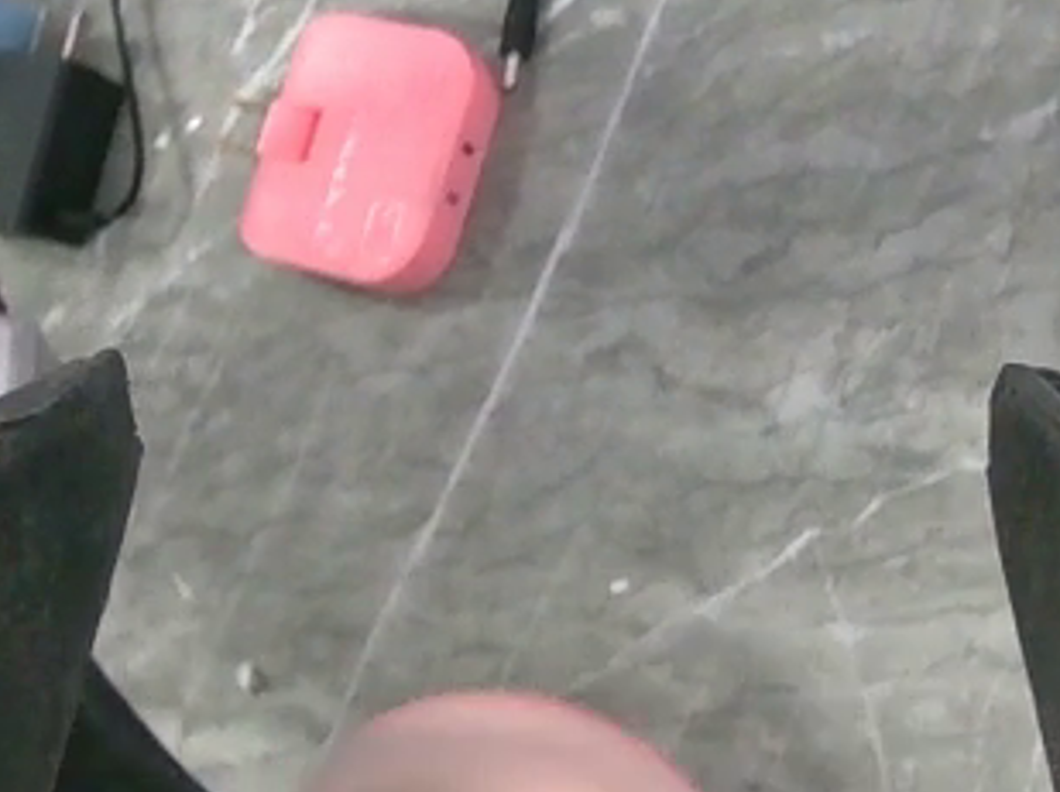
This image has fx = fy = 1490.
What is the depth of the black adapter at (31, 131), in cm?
40.3
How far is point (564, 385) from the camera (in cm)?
34.9
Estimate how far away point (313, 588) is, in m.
0.36
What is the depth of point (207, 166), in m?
0.40
